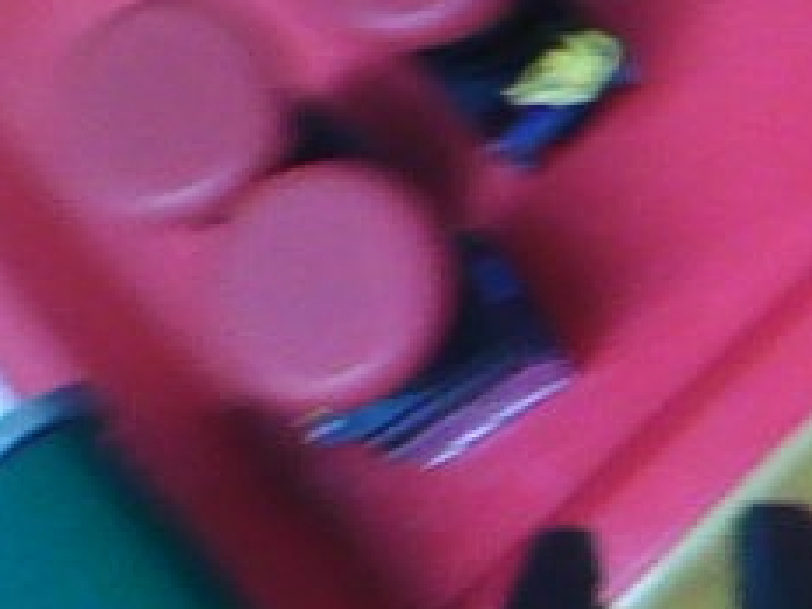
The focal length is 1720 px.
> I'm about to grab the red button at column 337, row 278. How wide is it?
Probably around 3.5 centimeters.
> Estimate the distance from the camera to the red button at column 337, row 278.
Around 25.3 centimeters.
